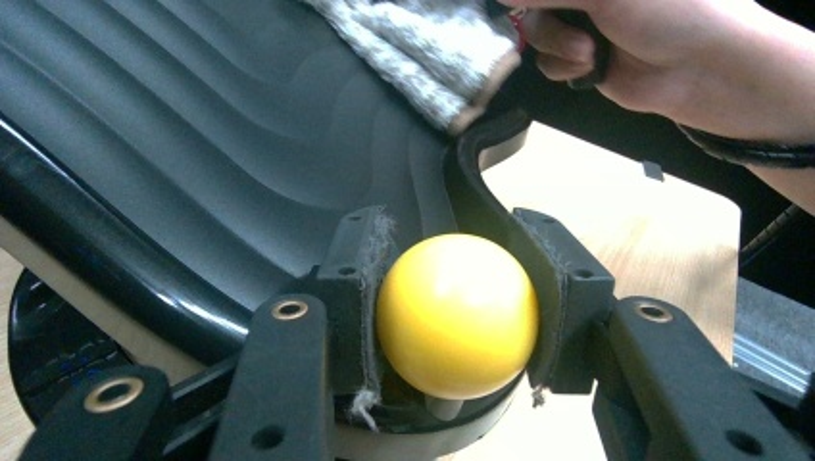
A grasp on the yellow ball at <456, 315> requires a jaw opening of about 3.0 centimetres.
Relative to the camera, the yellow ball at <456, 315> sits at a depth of 7.1 centimetres.
